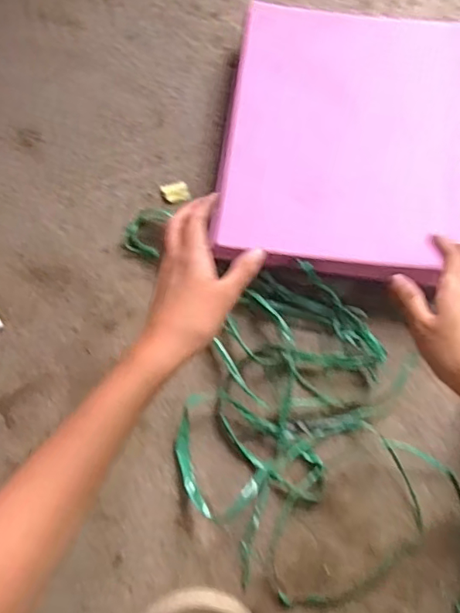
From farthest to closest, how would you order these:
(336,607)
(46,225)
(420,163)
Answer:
(46,225) > (420,163) > (336,607)

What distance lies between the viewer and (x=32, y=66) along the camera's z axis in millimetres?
661

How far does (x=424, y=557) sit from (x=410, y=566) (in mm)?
15

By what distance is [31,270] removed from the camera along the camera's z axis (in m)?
0.586

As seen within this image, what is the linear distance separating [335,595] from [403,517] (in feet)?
0.327

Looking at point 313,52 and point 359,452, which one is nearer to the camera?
point 359,452

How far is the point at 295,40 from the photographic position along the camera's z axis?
58.1 cm

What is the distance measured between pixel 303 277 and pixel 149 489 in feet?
0.853

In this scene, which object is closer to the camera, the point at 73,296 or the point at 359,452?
the point at 359,452

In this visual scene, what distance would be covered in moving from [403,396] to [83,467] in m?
0.347

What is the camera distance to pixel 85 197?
2.012 ft

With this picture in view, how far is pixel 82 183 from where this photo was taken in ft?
2.028

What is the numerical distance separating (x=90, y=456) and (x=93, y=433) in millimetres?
14

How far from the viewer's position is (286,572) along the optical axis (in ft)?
1.618

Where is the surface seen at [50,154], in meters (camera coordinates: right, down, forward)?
(-0.200, -0.168, 0.626)

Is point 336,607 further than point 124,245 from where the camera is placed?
No

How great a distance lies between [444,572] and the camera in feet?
1.619

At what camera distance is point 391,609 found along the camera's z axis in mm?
488

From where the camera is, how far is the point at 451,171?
540mm

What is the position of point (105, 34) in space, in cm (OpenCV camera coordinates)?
(-14.7, -32.1, 67.2)

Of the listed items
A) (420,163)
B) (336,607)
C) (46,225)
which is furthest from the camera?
(46,225)

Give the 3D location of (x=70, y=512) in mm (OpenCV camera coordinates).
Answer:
(-93, 122, 312)

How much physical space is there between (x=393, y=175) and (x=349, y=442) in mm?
273
